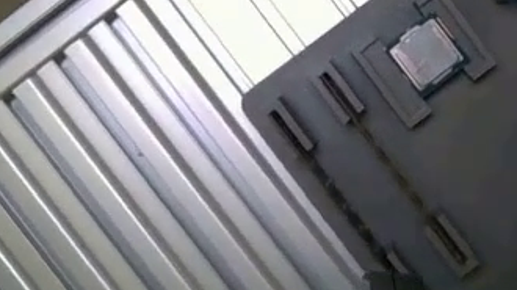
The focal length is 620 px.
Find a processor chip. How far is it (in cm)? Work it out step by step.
Location: (426, 54)
Edge pixels: (408, 30), (445, 78)
Apparent size = √((445 - 408)² + (78 - 30)²) = 61 px
Actual size ≈ 3.5 cm
Distance = focal length · actual size / apparent size = 620 · 3.5 / 61 = 35.6 cm
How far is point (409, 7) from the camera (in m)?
0.37
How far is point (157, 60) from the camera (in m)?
0.38
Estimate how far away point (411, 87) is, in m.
0.36
